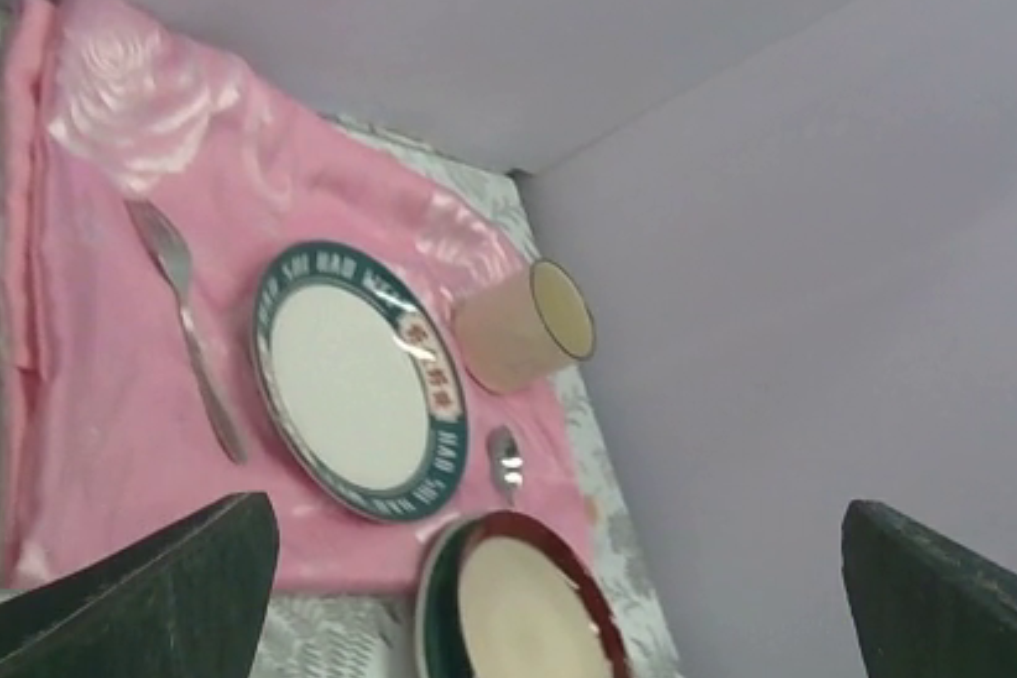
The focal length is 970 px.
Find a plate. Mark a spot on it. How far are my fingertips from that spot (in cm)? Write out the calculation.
Where the fingertips would meet: pixel (555, 517), depth: about 14.9 cm
Plate: pixel (362, 384), depth: about 66.2 cm
Ahead = object depth - fingertip depth = 66.2 - 14.9 = 51.3 cm
Right of the fingertips: about -13.6 cm
Down from the fingertips: about -2.8 cm
Total distance = sqrt(ahead^2 + right^2 + down^2) = sqrt(51.3^2 + (-13.6)^2 + (-2.8)^2) = 53.1 cm
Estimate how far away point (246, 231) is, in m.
0.62
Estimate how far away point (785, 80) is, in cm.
91.7
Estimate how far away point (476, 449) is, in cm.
74.5
